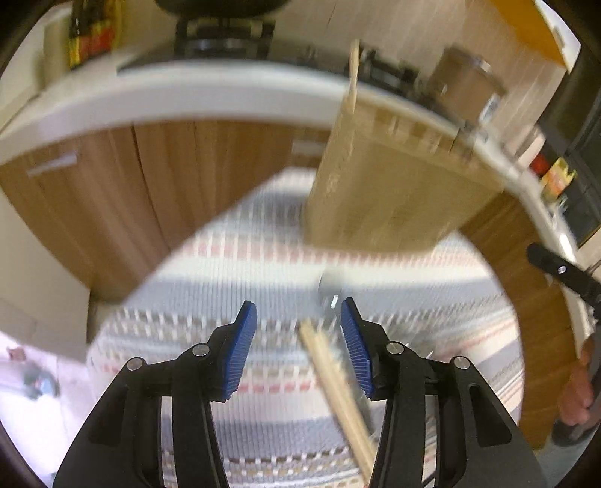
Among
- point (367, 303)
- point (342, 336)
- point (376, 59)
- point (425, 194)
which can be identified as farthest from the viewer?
point (376, 59)

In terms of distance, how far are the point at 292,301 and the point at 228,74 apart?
0.852 ft

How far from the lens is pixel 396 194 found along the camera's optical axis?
0.172m

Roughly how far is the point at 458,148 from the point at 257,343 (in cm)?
28.8

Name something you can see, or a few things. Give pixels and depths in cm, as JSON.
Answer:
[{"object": "striped cloth", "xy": [263, 270], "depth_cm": 21.6}, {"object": "beige utensil caddy", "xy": [379, 192], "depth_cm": 17.0}]

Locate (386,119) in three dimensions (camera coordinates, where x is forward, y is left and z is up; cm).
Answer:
(17.9, -7.9, 11.9)

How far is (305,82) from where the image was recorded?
0.229m

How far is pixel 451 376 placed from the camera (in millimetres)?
56

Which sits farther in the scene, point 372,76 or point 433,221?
point 372,76

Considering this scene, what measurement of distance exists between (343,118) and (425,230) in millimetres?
149

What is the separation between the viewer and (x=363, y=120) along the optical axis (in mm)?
129

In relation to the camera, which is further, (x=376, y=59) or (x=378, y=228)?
(x=376, y=59)

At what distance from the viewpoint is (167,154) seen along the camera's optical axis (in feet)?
0.899

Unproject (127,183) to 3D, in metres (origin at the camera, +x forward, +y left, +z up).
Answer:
(0.288, 0.282, 0.107)

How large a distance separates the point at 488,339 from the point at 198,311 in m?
0.377

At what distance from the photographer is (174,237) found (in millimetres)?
435

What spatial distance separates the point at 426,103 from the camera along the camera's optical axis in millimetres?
399

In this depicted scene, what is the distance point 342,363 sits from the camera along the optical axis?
188 mm
